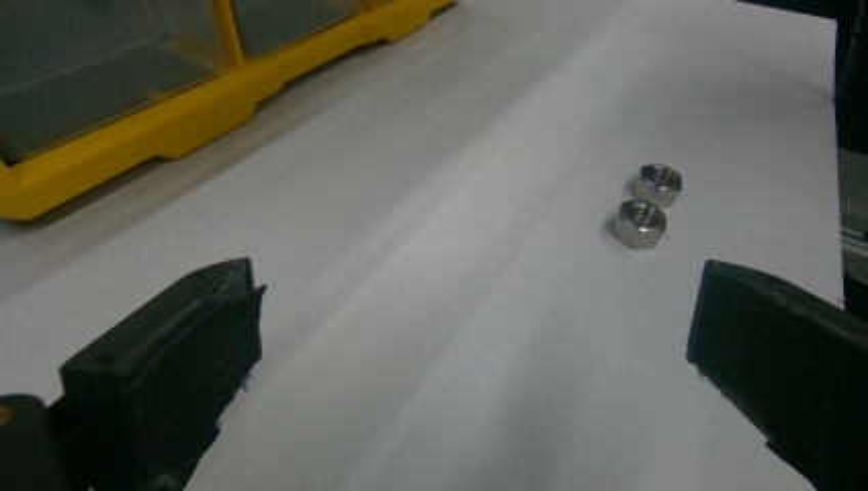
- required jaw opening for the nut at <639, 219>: 0.8 inches.
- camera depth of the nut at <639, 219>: 8.2 inches.
